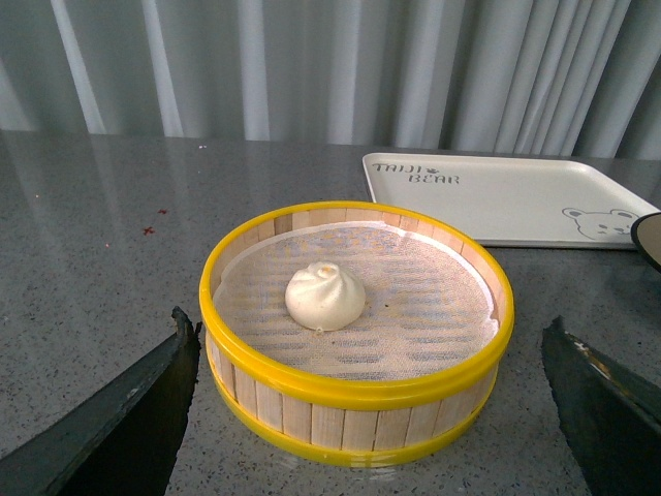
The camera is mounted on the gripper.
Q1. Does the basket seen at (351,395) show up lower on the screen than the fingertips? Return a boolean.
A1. True

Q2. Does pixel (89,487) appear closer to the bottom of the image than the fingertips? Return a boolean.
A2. True

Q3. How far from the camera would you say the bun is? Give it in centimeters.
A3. Approx. 28.6 centimetres

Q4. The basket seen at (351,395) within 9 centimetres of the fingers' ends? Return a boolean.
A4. False

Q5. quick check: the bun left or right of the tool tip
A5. Left

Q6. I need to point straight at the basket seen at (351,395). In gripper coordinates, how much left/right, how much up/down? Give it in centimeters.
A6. 0.2 centimetres to the right; 9.4 centimetres down

